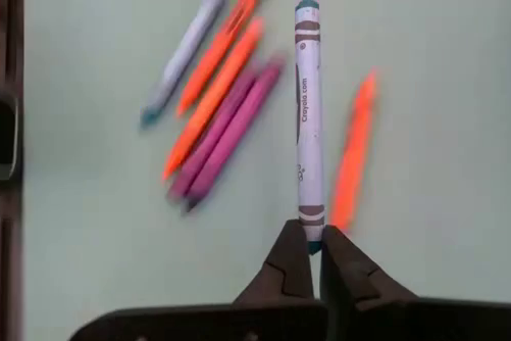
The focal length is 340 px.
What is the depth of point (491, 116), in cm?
16.6
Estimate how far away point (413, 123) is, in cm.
16.8
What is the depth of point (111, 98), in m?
0.18
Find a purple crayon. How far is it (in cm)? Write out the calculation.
Pixel: (268, 77)
Edge pixels: (187, 209), (280, 56)
Size in the image = √((280 - 187)² + (209 - 56)²) = 179 px
Actual size ≈ 9.3 cm
Depth = focal length × actual size / size in the image = 340 × 9.3 / 179 = 17.7 cm
